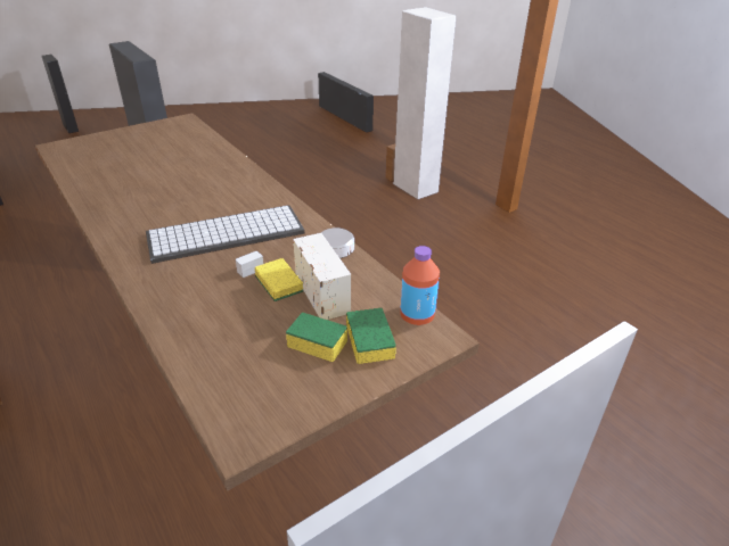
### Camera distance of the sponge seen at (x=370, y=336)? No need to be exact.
About 1.0 metres from the camera.

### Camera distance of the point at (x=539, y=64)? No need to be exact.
About 2.6 metres from the camera.

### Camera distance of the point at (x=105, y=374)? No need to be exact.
About 2.1 metres from the camera.

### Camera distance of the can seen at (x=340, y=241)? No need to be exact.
About 1.3 metres from the camera.

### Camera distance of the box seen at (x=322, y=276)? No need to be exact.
About 1.1 metres from the camera.

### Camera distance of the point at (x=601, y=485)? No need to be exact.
About 1.7 metres from the camera.

